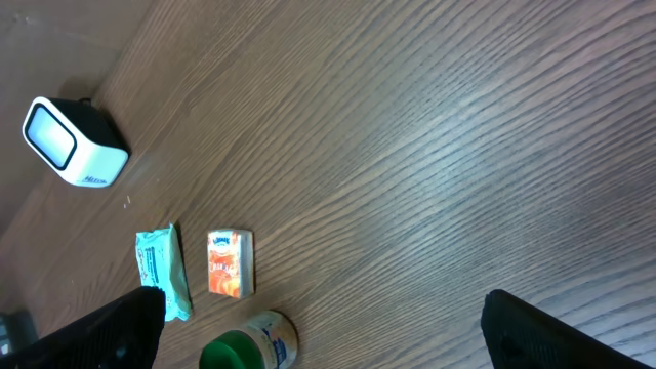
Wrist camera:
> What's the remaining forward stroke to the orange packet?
24.7 cm
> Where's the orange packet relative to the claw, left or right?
Left
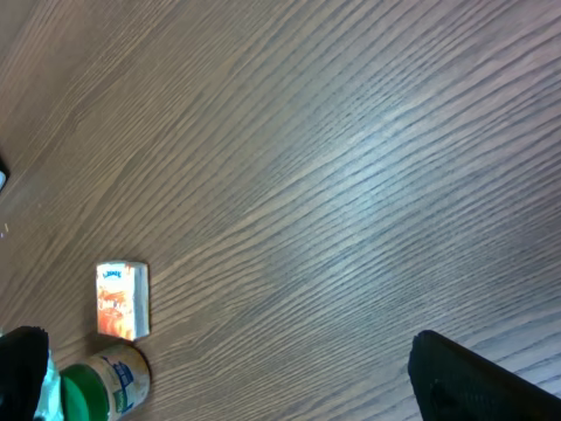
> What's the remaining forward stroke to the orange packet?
24.7 cm
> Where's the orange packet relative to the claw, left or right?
Left
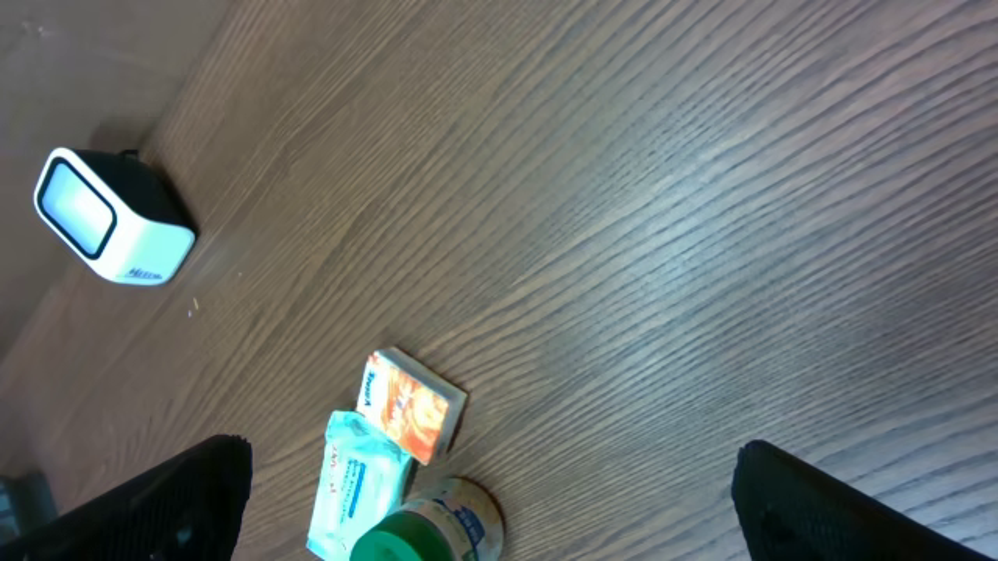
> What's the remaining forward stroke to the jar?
14.5 cm
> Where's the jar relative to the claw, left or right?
Left
